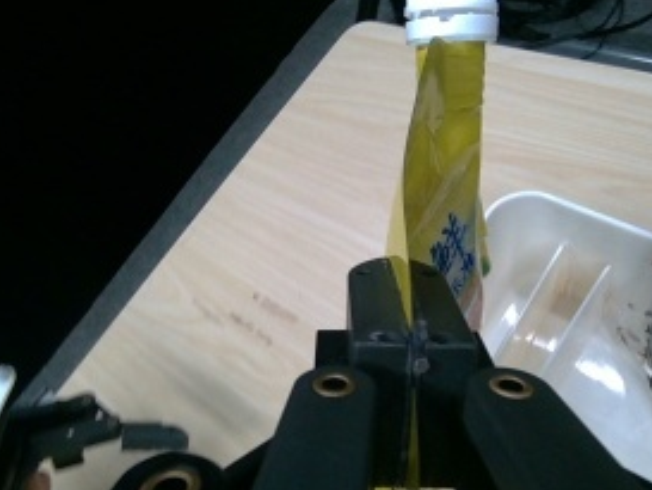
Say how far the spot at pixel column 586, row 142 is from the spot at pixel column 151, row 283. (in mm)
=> 395 mm
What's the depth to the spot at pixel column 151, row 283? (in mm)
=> 493 mm
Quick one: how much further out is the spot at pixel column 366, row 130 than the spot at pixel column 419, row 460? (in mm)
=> 407 mm
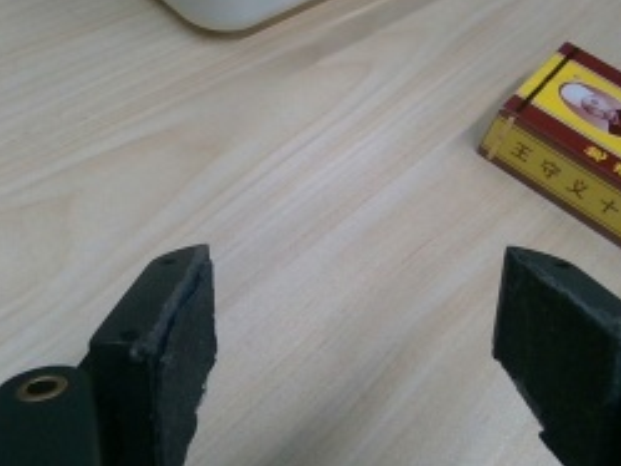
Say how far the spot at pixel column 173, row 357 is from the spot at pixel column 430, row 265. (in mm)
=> 121 mm
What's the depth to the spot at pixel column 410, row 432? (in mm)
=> 146 mm
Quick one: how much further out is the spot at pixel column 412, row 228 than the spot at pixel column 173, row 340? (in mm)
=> 113 mm
